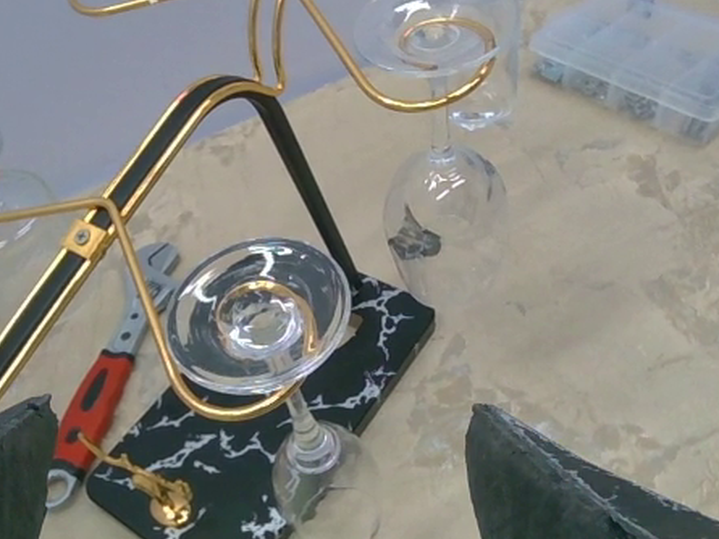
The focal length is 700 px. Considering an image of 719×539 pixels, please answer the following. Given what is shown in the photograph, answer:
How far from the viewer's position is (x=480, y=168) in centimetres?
37.7

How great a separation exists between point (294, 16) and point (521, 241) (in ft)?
1.097

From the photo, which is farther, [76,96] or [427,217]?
[76,96]

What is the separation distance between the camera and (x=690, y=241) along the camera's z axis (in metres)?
0.593

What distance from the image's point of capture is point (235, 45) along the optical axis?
710 mm

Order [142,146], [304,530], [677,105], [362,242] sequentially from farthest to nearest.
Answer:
1. [677,105]
2. [362,242]
3. [304,530]
4. [142,146]

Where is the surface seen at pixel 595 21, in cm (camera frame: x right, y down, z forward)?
(24.4, -25.8, 75.9)

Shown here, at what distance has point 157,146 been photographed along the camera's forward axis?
313 millimetres

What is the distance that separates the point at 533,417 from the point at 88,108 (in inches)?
19.58

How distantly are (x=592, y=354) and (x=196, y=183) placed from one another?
15.96 inches

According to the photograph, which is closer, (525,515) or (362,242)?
(525,515)

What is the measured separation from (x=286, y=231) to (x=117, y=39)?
0.241 m

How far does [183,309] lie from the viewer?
0.249 metres

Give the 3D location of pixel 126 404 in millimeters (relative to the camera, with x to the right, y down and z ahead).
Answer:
(-182, 105, 524)

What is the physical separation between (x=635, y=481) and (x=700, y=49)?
447 millimetres

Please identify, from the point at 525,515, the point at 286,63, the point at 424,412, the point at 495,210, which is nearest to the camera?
the point at 525,515

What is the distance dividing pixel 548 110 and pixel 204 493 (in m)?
0.506

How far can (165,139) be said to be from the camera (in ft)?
1.034

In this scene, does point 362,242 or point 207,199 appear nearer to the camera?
point 362,242

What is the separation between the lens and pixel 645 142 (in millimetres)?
680

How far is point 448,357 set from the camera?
0.534m

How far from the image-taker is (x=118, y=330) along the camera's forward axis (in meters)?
0.562

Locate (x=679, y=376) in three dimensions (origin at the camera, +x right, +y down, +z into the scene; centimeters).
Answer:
(22.6, 7.7, 50.9)
